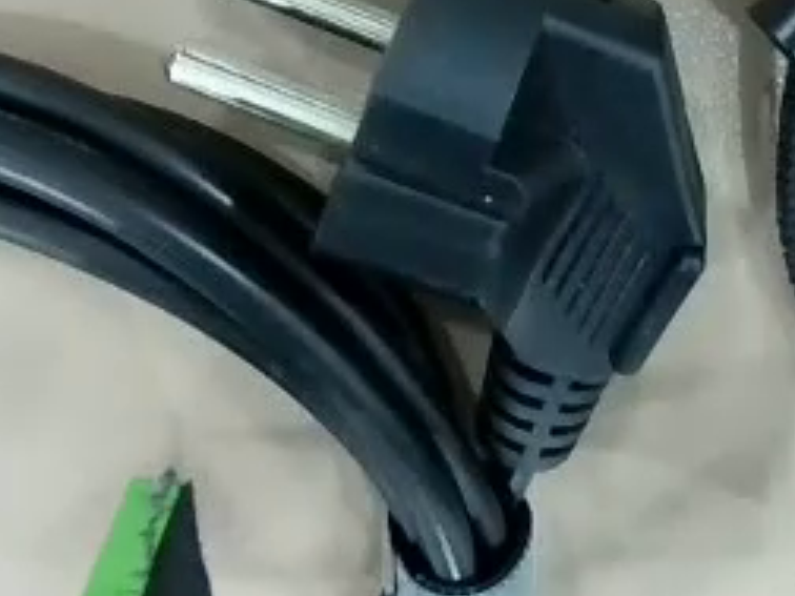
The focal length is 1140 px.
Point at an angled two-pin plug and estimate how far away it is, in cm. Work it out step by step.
Location: (522, 165)
Endpoints: (342, 260), (649, 1)
Size in the image = √((649 - 342)² + (260 - 1)²) = 402 px
Physical size ≈ 3.7 cm
Depth = focal length · physical size / size in the image = 1140 · 3.7 / 402 = 10.5 cm
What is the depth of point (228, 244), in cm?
11.8
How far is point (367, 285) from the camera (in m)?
0.12
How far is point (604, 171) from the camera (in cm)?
10.4
